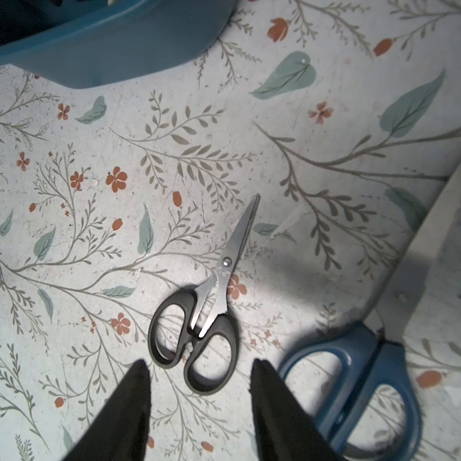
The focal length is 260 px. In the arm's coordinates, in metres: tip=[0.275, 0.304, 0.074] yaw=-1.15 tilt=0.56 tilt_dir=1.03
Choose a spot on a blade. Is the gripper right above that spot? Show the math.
Blade: at (403, 292)
Spot straight below the gripper: (241, 315)
Offset right in the image ≈ 0.079 m
Offset up in the image ≈ 0.022 m
Image right, in the arm's axes = (cos(yaw), sin(yaw)) = (cos(-1.15), sin(-1.15)) = (0.408, -0.913)
Image up, in the arm's axes = (-sin(yaw), cos(yaw)) = (0.913, 0.408)
Move = offset right × image right + offset up × image up = 0.079 × (0.408, -0.913) + 0.022 × (0.913, 0.408) = (0.052, -0.063) m
Goal = tip + move = (0.275, 0.304) + (0.052, -0.063) = (0.327, 0.241) m
Length of the move = √(0.052² + (-0.063)²) = 0.082 m
Lined up (within 0.02 m)? 0.082 ≥ 0.02, so no
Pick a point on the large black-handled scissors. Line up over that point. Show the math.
Large black-handled scissors: at (206, 322)
Spot straight below the gripper: (241, 315)
Offset right in the image ≈ -0.021 m
Offset up in the image ≈ -0.005 m
Image right, in the arm's axes = (cos(yaw), sin(yaw)) = (cos(-1.15), sin(-1.15)) = (0.408, -0.913)
Image up, in the arm's axes = (-sin(yaw), cos(yaw)) = (0.913, 0.408)
Move = offset right × image right + offset up × image up = -0.021 × (0.408, -0.913) + (-0.005) × (0.913, 0.408) = (-0.013, 0.017) m
Goal = tip + move = (0.275, 0.304) + (-0.013, 0.017) = (0.262, 0.321) m
Length of the move = √((-0.013)² + 0.017²) = 0.021 m
Lined up before moving (within 0.02 m)? 0.021 ≥ 0.02, so no
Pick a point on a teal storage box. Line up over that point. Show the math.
Teal storage box: at (88, 43)
Spot straight below the gripper: (241, 315)
Offset right in the image ≈ -0.056 m
Offset up in the image ≈ 0.126 m
Image right, in the arm's axes = (cos(yaw), sin(yaw)) = (cos(-1.15), sin(-1.15)) = (0.408, -0.913)
Image up, in the arm's axes = (-sin(yaw), cos(yaw)) = (0.913, 0.408)
Move = offset right × image right + offset up × image up = -0.056 × (0.408, -0.913) + 0.126 × (0.913, 0.408) = (0.092, 0.103) m
Goal = tip + move = (0.275, 0.304) + (0.092, 0.103) = (0.367, 0.407) m
Length of the move = √(0.092² + 0.103²) = 0.138 m
Lined up before moving (within 0.02 m)? 0.138 ≥ 0.02, so no
